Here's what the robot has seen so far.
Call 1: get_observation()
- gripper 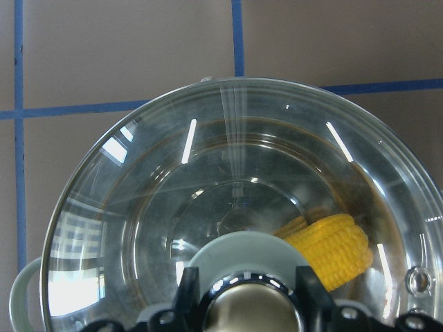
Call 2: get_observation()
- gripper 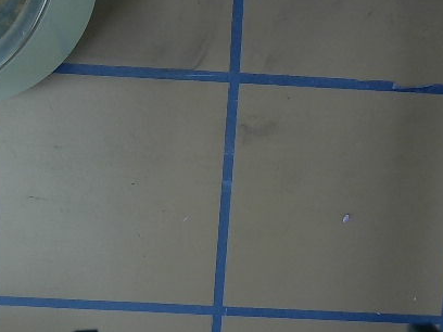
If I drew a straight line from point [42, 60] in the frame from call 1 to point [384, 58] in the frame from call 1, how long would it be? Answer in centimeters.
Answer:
about 36.2 cm
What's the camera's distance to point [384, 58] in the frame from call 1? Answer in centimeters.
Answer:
about 32.2 cm
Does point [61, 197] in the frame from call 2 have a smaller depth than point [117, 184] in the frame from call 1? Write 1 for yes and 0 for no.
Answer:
0
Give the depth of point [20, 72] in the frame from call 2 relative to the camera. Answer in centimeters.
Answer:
about 36.7 cm
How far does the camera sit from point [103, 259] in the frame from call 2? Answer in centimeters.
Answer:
about 50.5 cm
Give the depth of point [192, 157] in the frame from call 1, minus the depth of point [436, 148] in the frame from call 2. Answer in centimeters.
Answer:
-23.5 cm
